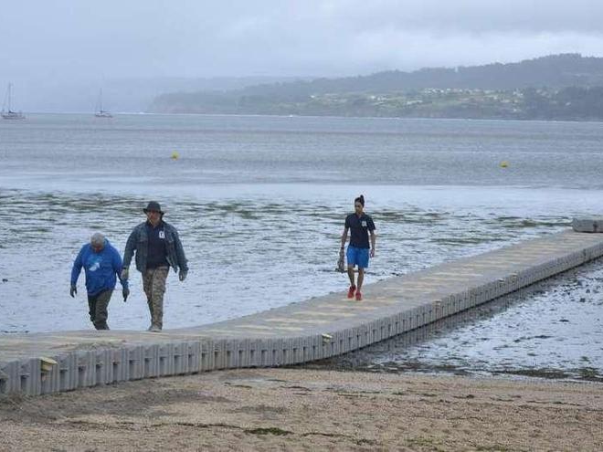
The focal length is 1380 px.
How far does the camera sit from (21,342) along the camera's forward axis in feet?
51.7

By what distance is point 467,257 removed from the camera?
35.6m

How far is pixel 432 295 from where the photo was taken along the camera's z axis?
2513cm

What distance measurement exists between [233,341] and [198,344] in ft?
3.08

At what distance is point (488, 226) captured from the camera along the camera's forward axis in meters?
49.8

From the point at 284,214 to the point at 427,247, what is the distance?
13.7 meters

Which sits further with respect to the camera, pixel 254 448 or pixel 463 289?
pixel 463 289

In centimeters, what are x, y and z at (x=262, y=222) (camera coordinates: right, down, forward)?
(-137, -13, 4891)

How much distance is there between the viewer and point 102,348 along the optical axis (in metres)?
15.2

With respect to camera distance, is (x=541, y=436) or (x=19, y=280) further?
(x=19, y=280)

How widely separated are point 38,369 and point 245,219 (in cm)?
3610

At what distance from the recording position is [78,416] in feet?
43.1

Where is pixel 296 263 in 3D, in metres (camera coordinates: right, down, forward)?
(-0.13, 0.96, 35.31)

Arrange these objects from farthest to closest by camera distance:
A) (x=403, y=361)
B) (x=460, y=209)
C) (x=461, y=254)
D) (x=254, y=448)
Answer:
1. (x=460, y=209)
2. (x=461, y=254)
3. (x=403, y=361)
4. (x=254, y=448)

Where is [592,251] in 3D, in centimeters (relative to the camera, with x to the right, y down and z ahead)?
(760, 67, 3612)

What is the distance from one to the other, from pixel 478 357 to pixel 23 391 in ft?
30.2

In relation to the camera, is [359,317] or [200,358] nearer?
[200,358]

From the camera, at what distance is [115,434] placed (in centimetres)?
1230

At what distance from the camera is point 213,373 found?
55.5 feet

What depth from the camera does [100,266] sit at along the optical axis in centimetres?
1862

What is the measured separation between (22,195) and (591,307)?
38401 millimetres

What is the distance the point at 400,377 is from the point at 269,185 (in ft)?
189

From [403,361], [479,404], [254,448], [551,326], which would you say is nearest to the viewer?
[254,448]
